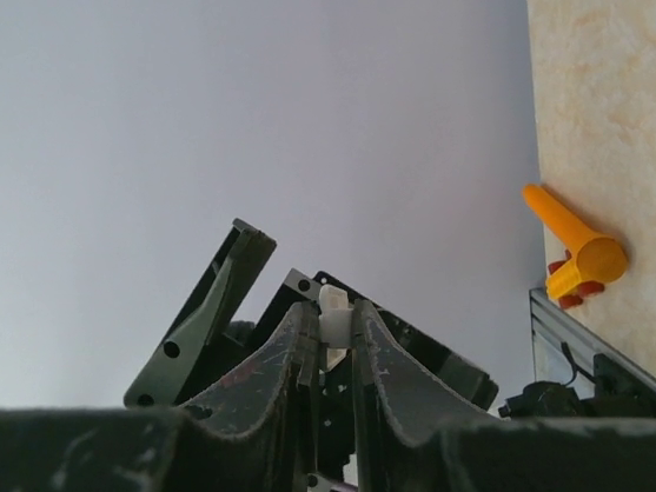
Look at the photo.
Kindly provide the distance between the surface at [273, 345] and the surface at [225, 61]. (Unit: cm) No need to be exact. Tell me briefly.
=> Around 70 cm.
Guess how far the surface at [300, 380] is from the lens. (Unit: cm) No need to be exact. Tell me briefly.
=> Estimated at 9 cm.
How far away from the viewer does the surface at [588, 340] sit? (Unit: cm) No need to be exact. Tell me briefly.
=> Approximately 65 cm.
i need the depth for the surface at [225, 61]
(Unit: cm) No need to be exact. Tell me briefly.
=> About 73 cm from the camera.
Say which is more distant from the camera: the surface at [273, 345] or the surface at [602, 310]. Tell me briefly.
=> The surface at [602, 310], I'd say.
